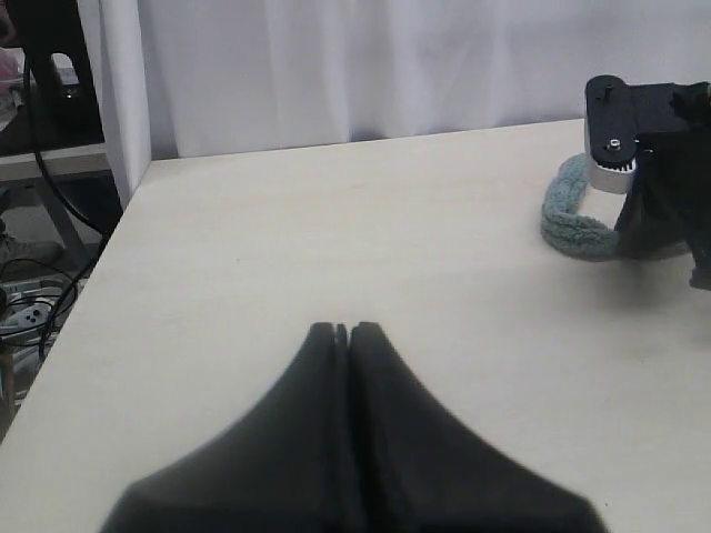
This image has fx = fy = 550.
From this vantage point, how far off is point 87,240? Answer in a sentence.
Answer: Point 87,240 is at a depth of 85.2 cm.
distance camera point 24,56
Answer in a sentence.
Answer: From the viewpoint of this photo, point 24,56 is 74.4 cm away.
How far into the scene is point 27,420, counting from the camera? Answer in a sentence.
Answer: The camera sees point 27,420 at a depth of 36.1 cm.
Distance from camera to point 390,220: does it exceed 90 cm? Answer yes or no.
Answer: No.
